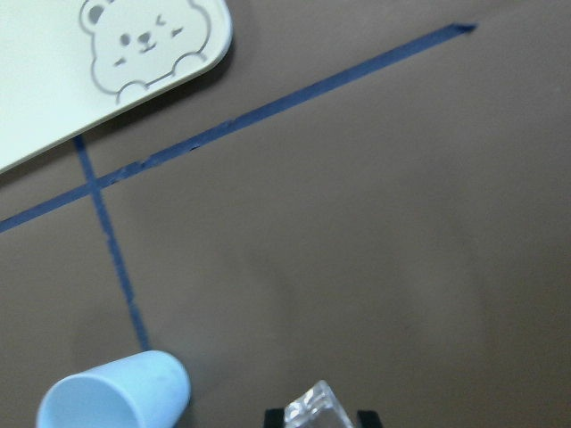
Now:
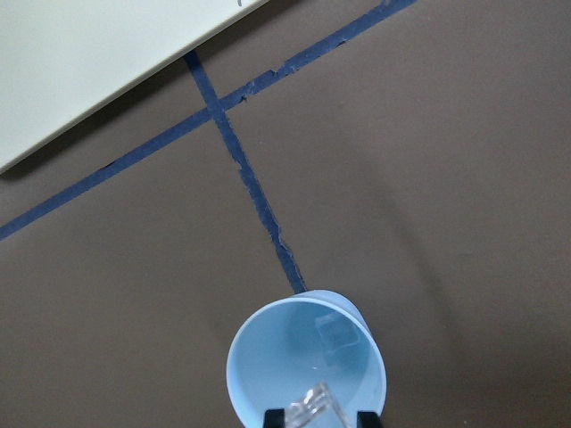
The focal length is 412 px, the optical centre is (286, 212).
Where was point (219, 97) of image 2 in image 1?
[97, 177]
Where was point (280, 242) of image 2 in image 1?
[133, 305]
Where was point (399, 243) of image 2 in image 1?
[222, 321]
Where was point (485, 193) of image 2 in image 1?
[292, 289]
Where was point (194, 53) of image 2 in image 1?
[81, 136]
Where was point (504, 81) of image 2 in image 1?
[316, 199]
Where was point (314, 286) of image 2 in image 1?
[156, 346]
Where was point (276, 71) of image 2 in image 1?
[142, 163]
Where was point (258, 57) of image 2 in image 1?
[130, 148]
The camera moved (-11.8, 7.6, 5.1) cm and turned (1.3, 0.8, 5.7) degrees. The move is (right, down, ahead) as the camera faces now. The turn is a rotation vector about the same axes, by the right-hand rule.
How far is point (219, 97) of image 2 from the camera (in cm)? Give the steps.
In image 1: (97, 177)
Lens distortion: small
Without the rotation = (97, 177) rotated by (-1.3, -0.8, -5.7) degrees = (88, 206)
Disparity in x = 88 - 219 = -131 px
Pixels from centre = 88 - 286 = -198 px
Depth = (focal length * move right - pixels from centre * move ahead) / disparity = (412 * (-11.8) - (-198) * 5.1) / (-131) = (-4861.6 - (-1009.8)) / (-131) = -3851.8 / (-131) = 29.4 cm
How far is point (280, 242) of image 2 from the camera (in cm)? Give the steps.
In image 1: (133, 305)
Lens distortion: small
Without the rotation = (133, 305) rotated by (-1.3, -0.8, -5.7) degrees = (136, 331)
Disparity in x = 136 - 280 = -144 px
Pixels from centre = 136 - 286 = -150 px
Depth = (focal length * move right - pixels from centre * move ahead) / disparity = (412 * (-11.8) - (-150) * 5.1) / (-144) = (-4861.6 - (-765)) / (-144) = -4096.6 / (-144) = 28.4 cm
